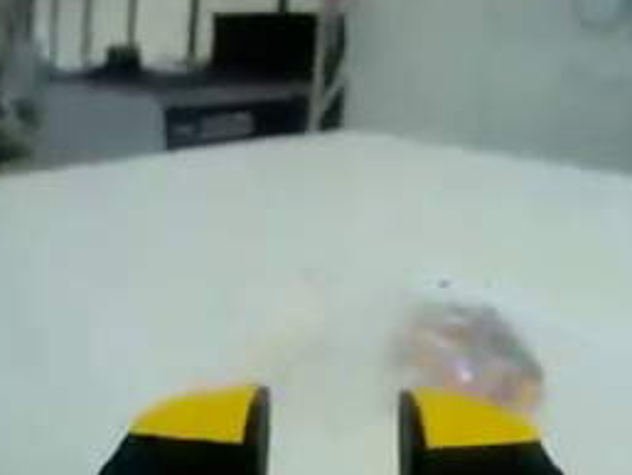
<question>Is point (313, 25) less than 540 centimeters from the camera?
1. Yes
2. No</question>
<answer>1. Yes</answer>
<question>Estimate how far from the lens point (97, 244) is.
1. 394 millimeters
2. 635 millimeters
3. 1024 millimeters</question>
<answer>1. 394 millimeters</answer>
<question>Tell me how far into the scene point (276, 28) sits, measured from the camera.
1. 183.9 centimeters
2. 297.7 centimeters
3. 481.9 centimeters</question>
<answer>2. 297.7 centimeters</answer>
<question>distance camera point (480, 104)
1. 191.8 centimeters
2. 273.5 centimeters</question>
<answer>2. 273.5 centimeters</answer>
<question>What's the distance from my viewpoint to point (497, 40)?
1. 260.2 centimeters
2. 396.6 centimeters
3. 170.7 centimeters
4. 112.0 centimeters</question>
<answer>1. 260.2 centimeters</answer>
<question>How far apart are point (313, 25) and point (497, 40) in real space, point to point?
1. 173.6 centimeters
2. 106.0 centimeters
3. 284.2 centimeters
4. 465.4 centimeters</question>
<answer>2. 106.0 centimeters</answer>
